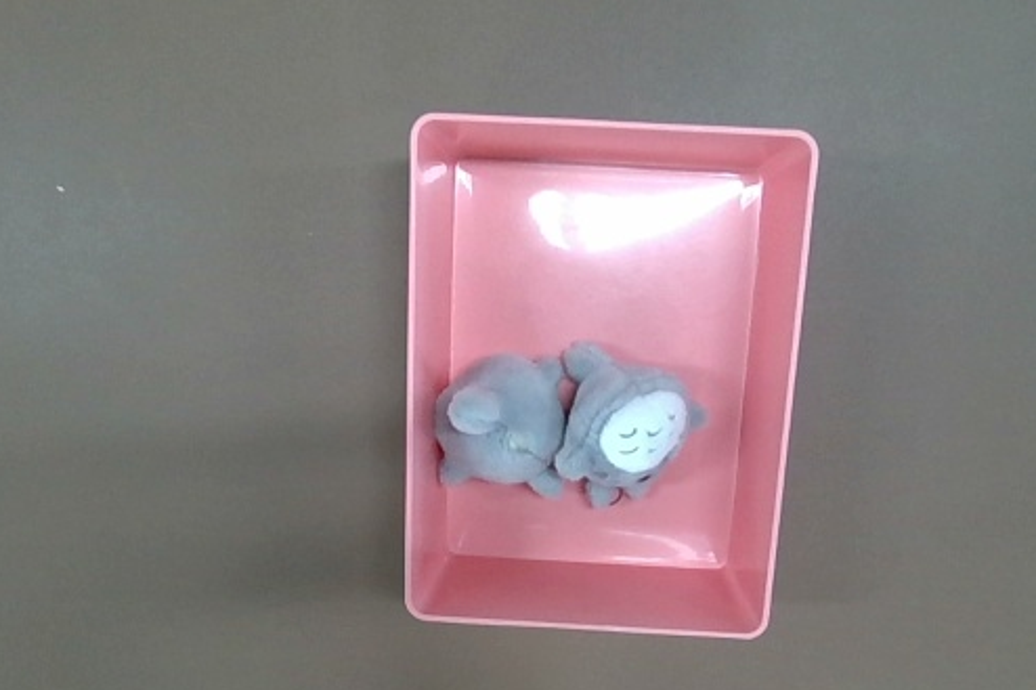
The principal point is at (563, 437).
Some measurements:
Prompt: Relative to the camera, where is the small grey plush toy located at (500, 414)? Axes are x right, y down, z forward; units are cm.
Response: (-4.1, -1.5, 53.9)

